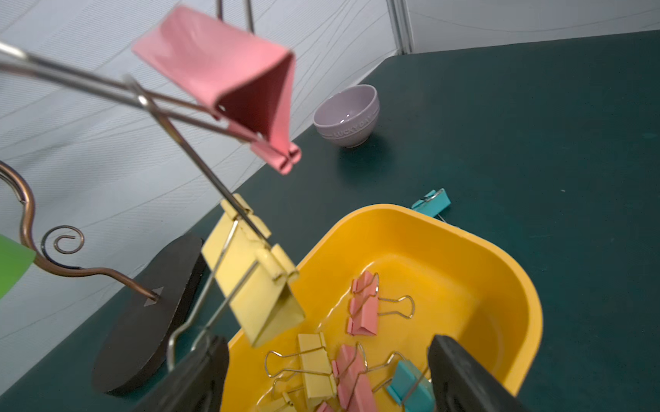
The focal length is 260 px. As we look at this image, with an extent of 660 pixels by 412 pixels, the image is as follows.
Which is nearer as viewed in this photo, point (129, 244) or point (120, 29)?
point (120, 29)

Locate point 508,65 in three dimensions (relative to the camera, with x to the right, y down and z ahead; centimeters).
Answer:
(28.5, -21.1, 41.4)

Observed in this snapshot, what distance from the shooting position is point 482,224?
0.842 ft

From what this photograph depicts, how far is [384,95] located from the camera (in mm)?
523

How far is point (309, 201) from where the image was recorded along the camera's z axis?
39.8 cm

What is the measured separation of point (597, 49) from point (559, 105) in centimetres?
12.5

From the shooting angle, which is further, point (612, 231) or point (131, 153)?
point (131, 153)

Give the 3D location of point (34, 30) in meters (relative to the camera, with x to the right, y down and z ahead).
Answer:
(-0.370, -0.205, 0.317)

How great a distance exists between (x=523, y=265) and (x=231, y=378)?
0.257 meters

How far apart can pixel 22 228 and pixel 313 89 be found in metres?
0.494

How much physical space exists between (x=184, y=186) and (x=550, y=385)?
0.530m

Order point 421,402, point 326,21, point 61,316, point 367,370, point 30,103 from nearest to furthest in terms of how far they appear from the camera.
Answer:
point 421,402, point 367,370, point 30,103, point 61,316, point 326,21

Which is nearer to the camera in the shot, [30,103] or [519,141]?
[519,141]

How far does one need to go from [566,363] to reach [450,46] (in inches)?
24.57

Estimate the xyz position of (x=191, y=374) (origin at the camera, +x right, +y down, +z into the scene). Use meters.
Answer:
(-0.040, 0.045, 0.074)

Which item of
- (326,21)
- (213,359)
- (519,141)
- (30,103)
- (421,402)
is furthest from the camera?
(326,21)

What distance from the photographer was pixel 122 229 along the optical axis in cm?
43.5

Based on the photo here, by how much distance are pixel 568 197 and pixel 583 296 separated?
0.092m

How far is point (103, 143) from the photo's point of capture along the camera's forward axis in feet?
1.274

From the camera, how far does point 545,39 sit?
462 mm

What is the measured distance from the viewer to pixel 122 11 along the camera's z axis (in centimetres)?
35.8

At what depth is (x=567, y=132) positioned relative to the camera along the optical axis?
0.939ft

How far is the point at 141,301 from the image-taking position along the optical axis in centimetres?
37.3
